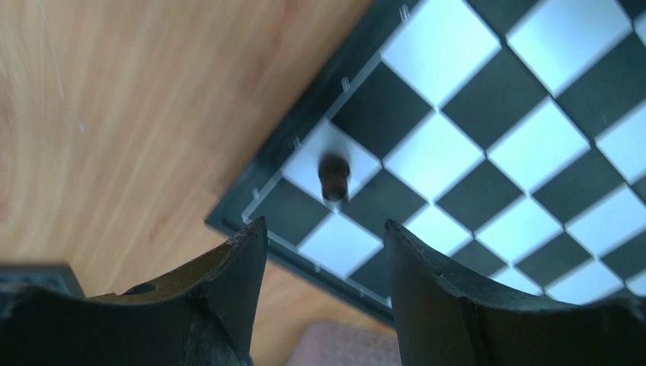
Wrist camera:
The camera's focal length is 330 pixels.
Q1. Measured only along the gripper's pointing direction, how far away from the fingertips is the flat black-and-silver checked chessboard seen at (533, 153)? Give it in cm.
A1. Approximately 3.2 cm.

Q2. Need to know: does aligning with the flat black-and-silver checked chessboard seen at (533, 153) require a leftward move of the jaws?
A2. No.

